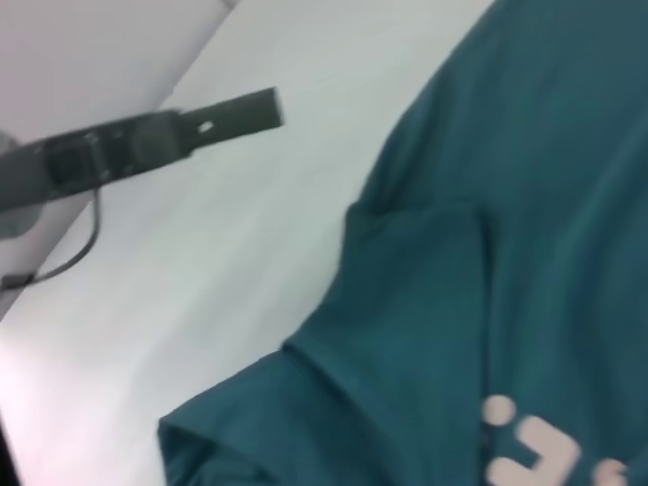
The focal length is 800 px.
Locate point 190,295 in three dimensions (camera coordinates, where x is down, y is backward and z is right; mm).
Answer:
(38, -581, -96)

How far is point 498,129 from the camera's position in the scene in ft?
1.444

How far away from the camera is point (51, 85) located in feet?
2.529

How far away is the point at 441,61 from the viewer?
20.50 inches

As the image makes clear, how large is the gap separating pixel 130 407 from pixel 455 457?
11.26 inches

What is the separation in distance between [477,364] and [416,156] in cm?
15.1

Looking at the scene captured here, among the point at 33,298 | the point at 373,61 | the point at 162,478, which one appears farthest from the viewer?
the point at 33,298

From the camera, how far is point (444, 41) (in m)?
0.530

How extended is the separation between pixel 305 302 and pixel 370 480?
0.143 m

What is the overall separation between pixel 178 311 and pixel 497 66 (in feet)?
0.917

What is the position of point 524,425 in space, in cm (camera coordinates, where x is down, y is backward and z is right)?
(7.7, -33.4, 8.4)

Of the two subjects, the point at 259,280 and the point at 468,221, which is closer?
the point at 468,221

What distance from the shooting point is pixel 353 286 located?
0.441 metres

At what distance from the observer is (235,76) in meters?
0.728

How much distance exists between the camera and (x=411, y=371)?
15.19 inches

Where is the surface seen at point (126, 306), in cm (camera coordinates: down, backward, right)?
(5.0, -63.9, -15.5)

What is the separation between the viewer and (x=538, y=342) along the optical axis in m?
0.350

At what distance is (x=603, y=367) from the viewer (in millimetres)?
323

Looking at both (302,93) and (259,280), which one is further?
(302,93)

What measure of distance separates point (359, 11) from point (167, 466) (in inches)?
14.60

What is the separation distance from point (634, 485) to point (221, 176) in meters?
0.439

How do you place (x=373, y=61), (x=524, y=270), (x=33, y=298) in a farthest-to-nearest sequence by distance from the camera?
(x=33, y=298), (x=373, y=61), (x=524, y=270)

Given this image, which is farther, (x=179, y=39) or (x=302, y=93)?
(x=179, y=39)
